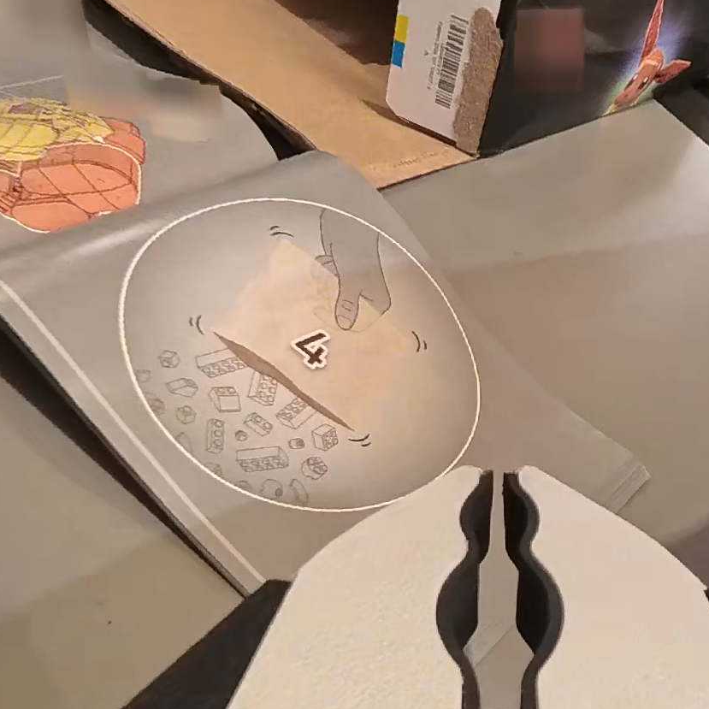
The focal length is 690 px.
Q: how far away is pixel (150, 492) from the camera in this shot
No need to be exact. Say it as you would aloud.
A: nineteen centimetres
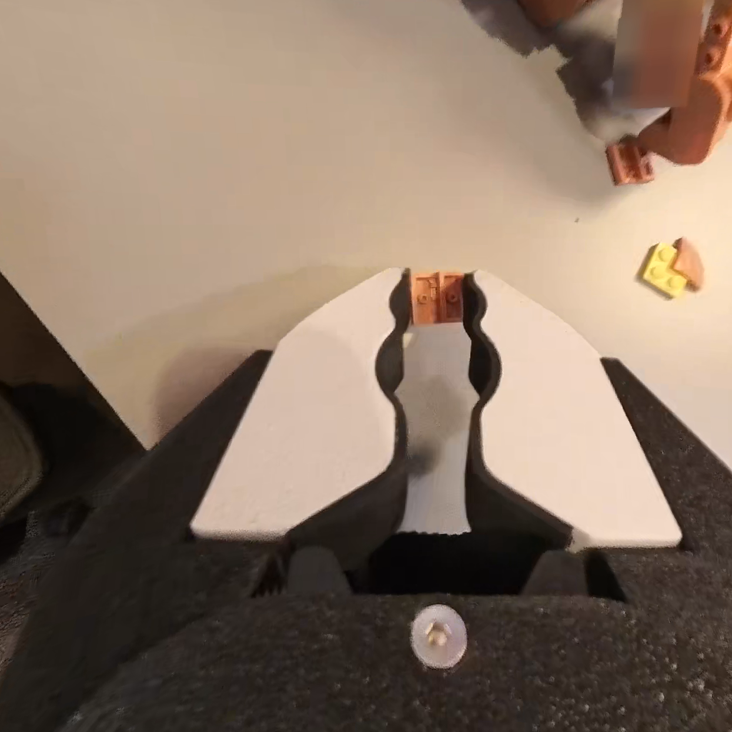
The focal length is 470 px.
Q: how far away is pixel (127, 469) from the camera in this shot
No need to be exact. Say it as you would aloud.
A: thirty-four centimetres
